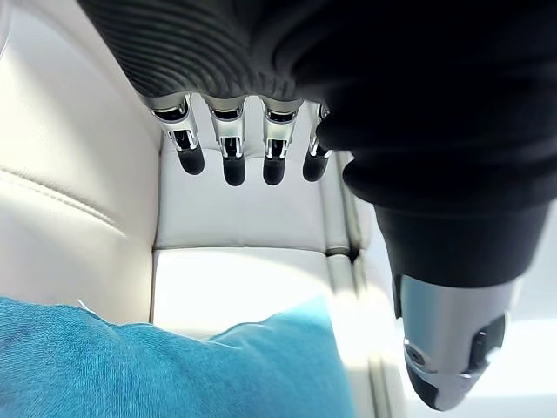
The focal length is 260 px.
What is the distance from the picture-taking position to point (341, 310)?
18.89 inches

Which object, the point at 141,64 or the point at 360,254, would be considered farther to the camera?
the point at 360,254

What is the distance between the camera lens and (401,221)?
72 mm

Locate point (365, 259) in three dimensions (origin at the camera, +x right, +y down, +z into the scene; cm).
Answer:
(16.6, 8.9, 54.5)

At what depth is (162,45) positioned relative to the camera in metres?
0.069

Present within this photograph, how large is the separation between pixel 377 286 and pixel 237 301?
0.274 metres

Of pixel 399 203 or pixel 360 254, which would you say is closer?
pixel 399 203

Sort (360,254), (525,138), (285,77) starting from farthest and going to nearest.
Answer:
(360,254), (285,77), (525,138)

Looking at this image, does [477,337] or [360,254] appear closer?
[477,337]

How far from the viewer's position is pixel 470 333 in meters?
0.079

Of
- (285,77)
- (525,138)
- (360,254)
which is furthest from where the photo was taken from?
(360,254)

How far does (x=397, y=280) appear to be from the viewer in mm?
83

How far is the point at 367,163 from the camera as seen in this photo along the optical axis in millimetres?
69

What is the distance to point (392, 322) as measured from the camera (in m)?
0.494

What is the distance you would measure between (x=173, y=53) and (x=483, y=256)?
0.098 metres

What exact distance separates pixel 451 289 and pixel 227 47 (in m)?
0.088

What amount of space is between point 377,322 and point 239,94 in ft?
1.653

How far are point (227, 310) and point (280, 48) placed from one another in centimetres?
43.6

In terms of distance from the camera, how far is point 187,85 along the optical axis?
0.087 meters

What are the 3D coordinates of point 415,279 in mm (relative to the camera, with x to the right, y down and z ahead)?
(39, 19, 79)

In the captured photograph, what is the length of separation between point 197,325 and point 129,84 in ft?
1.329

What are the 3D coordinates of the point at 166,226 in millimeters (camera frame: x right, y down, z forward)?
(-215, 18, 473)

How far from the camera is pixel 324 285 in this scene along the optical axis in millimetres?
488
